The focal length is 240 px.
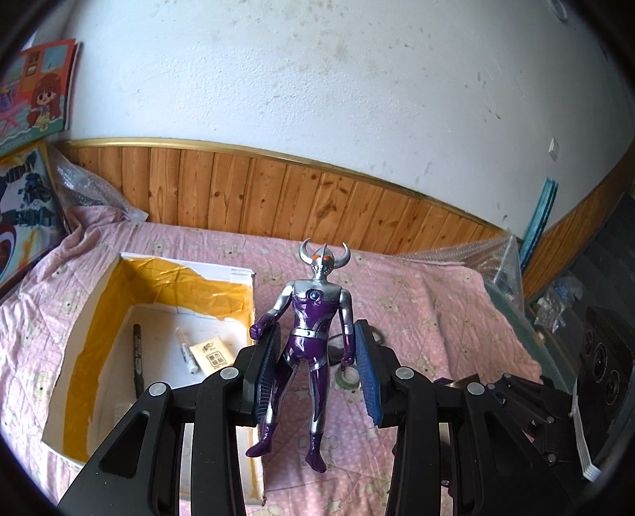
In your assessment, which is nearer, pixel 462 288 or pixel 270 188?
pixel 270 188

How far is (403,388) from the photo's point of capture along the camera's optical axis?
7.0 cm

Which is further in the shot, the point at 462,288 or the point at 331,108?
the point at 462,288

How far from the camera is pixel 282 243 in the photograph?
2.143ft

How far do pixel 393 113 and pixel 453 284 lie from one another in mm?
585

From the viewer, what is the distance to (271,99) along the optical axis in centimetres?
46.7

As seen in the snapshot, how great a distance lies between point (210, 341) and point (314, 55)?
0.620 meters

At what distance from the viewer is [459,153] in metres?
0.609

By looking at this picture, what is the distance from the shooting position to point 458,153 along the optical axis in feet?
1.996

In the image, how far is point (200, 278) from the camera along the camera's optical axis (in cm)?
34.4

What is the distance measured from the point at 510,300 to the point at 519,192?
46.2 centimetres

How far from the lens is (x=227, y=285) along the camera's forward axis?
358 mm

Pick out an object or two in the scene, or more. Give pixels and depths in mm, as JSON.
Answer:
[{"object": "tan packet", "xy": [212, 351], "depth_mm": 321}, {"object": "box", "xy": [191, 270], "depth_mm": 331}, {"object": "small white tube", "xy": [187, 349], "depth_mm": 316}, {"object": "black marker", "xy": [138, 345], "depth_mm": 290}]

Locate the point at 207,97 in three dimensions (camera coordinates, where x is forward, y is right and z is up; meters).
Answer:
(0.431, -0.246, 0.383)

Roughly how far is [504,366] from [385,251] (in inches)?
20.69

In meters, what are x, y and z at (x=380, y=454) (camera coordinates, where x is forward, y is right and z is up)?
(0.269, 0.096, -0.281)

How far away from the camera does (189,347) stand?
315 millimetres
